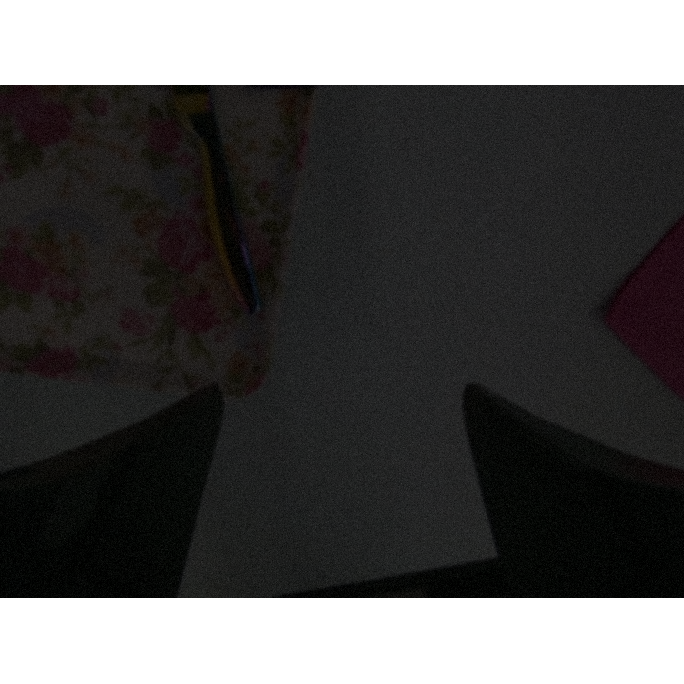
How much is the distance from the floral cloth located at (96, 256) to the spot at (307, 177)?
about 125 mm

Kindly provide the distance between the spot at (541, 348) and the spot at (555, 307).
about 29 mm

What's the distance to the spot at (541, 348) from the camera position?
about 291 mm

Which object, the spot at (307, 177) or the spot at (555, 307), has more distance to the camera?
the spot at (555, 307)

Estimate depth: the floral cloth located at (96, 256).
about 230 mm

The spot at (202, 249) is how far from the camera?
about 237 mm

